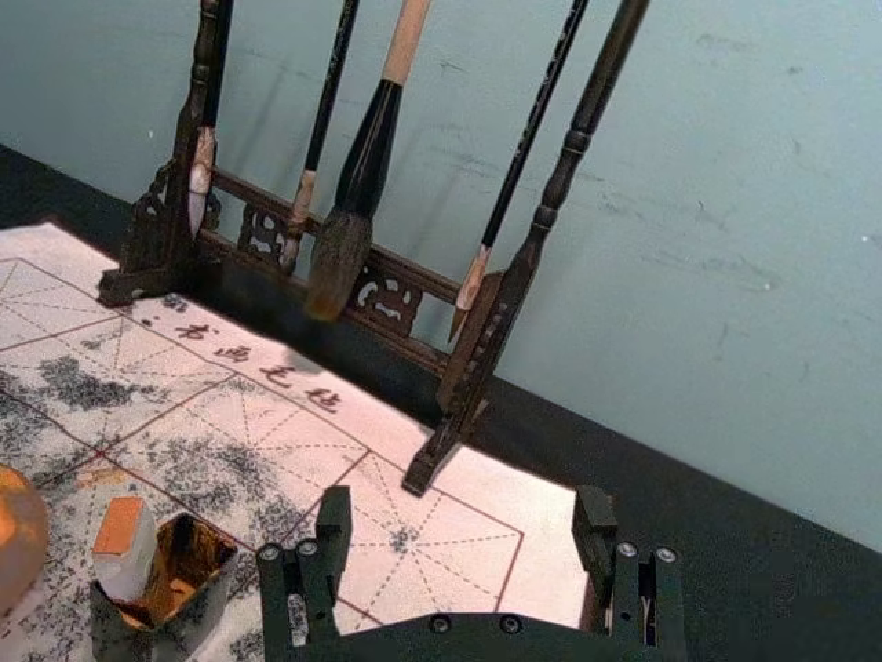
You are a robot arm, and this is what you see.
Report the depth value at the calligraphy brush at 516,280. 29.6 cm
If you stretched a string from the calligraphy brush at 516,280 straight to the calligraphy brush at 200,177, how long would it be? 22.0 cm
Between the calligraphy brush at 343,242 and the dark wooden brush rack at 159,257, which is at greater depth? the dark wooden brush rack
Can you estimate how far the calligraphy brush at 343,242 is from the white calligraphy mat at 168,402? 13.3 cm
